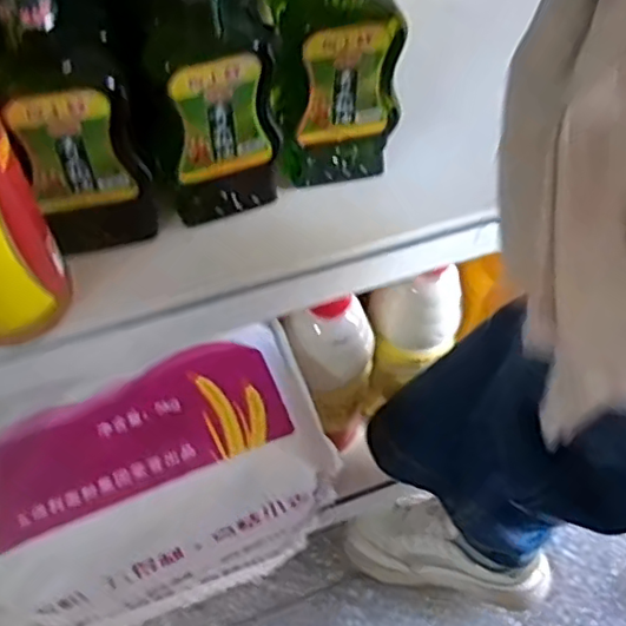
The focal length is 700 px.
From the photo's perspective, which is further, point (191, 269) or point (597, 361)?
point (191, 269)

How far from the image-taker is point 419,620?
2.702 ft

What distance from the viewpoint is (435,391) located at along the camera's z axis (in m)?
0.719

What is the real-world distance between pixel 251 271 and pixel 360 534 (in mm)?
451

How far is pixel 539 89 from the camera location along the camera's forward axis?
403 mm

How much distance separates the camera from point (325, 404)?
692 millimetres

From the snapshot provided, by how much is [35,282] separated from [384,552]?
0.562 metres

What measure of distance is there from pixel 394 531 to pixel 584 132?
57.4 cm

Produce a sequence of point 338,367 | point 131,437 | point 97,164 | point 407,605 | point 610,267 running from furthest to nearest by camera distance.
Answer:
point 407,605 > point 338,367 > point 131,437 > point 97,164 > point 610,267

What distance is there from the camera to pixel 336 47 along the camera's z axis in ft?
1.403

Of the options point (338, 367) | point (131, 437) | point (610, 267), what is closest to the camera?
point (610, 267)

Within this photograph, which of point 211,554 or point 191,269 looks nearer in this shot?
point 191,269

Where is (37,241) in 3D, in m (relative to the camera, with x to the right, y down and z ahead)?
(-0.161, -0.042, 0.416)

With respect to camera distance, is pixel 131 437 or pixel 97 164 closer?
pixel 97 164

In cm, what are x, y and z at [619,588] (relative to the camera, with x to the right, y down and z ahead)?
(37.3, 33.5, 86.0)

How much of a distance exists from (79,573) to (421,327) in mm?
352

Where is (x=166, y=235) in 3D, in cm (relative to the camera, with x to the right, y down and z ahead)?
(-10.2, -5.5, 49.6)

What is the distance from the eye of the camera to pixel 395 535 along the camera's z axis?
32.30 inches

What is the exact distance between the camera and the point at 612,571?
87.2 cm

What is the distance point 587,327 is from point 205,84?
26.3cm

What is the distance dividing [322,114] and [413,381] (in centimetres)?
33.9

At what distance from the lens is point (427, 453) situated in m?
0.717

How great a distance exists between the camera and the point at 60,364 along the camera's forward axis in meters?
0.484
